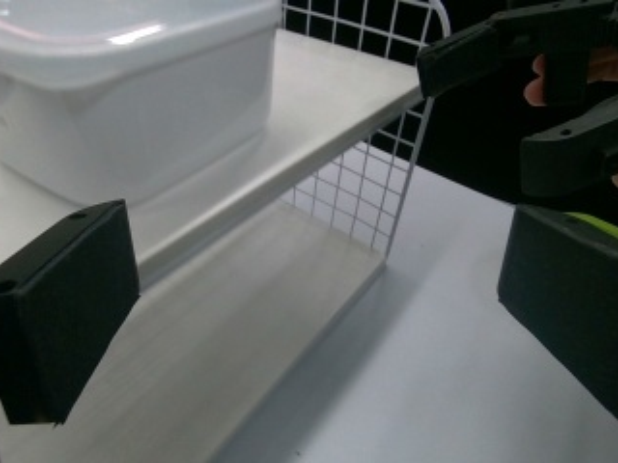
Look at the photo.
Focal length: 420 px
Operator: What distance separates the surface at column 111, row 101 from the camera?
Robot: The camera is 5.5 inches from the surface at column 111, row 101.
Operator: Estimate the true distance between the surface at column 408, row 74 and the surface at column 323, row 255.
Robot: Straight line: 7.4 inches.
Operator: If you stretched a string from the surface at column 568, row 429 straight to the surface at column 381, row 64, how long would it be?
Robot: That's roughly 12.2 inches.
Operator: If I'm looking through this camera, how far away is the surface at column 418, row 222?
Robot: The camera is 19.4 inches from the surface at column 418, row 222.
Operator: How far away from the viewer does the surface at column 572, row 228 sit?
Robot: I'd say 3.3 inches.
